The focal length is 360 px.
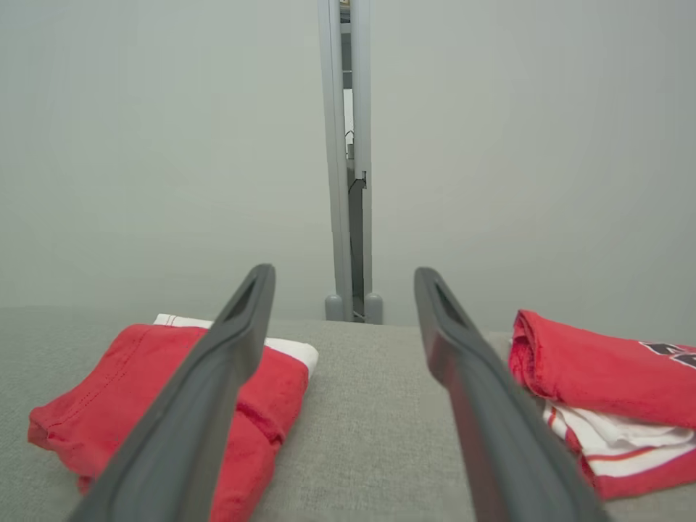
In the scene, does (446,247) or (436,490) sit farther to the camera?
(446,247)

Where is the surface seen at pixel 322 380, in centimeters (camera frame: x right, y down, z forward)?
(-2.4, 11.0, 31.8)

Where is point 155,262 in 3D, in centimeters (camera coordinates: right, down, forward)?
(-45.9, 0.4, 84.2)

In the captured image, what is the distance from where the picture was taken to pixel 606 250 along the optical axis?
671 millimetres

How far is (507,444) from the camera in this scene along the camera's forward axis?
0.191ft

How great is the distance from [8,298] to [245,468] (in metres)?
1.186

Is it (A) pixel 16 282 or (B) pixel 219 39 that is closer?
(B) pixel 219 39

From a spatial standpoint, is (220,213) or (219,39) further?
(220,213)

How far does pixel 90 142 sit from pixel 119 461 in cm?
92.5

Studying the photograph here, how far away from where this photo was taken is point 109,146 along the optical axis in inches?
29.92

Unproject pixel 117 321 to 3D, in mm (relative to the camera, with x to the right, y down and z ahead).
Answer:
(-308, 80, 463)

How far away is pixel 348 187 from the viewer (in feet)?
2.396

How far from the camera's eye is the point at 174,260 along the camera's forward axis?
0.830 metres

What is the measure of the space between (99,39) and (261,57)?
12.91 inches

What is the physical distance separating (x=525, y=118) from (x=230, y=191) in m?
0.575

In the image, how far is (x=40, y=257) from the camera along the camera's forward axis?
2.947 feet

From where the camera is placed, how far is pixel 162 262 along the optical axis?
838mm

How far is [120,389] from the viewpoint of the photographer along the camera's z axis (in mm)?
233

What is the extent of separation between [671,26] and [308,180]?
641 millimetres

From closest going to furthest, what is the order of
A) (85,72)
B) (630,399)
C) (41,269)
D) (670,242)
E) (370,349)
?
(630,399) < (370,349) < (670,242) < (85,72) < (41,269)

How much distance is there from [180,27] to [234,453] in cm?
74.0

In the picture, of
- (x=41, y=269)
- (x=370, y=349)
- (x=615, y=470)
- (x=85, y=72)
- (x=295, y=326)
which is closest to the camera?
(x=615, y=470)

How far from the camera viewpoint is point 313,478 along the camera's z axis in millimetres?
222
